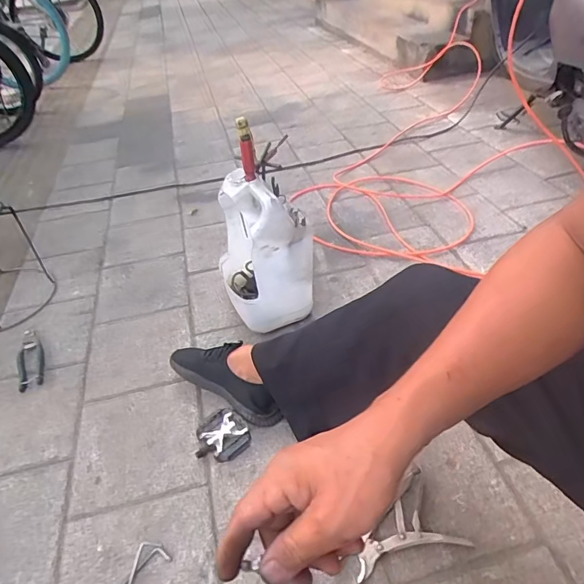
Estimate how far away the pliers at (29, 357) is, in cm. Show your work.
Edge pixels: (24, 331), (28, 386)
Actual span parallel to the image plane ≈ 13.1 cm
Span in pixels = √((28 − 24)² + (386 − 331)²) = 55 px
Focal length ≈ 440 px
Distance from the camera = focal length × actual span ÷ span in pixels = 440 × 13.1 ÷ 55 = 104.8 cm
